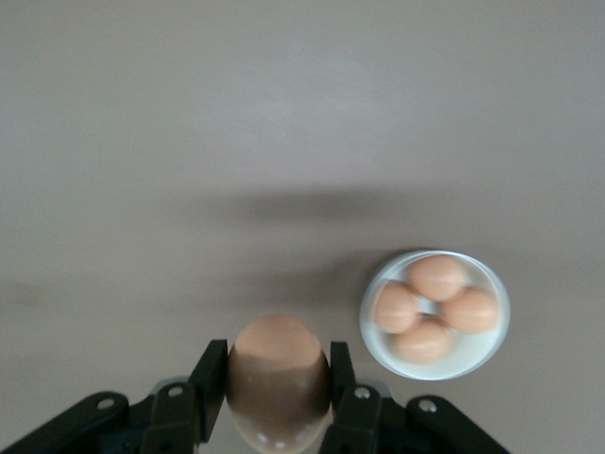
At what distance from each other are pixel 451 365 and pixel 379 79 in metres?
0.262

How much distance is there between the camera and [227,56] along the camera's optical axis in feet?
1.038

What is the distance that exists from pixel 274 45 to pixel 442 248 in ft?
0.781

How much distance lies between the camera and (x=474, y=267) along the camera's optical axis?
31.8 cm

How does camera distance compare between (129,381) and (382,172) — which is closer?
(382,172)

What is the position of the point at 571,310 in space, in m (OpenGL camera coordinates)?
(0.262, -0.081, -0.356)

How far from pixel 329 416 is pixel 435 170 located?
0.754 feet

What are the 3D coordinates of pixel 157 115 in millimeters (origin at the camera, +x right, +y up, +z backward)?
(-133, 101, -327)

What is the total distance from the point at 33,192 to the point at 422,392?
1.417 feet

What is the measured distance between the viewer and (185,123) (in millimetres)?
328

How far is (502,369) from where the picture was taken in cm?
37.0

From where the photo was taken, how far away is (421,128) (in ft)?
1.066

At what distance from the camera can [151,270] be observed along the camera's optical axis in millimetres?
356

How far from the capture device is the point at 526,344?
364 mm

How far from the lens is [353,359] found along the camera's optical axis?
371mm

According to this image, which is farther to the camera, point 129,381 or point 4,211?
point 129,381

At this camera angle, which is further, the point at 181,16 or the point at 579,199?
the point at 579,199
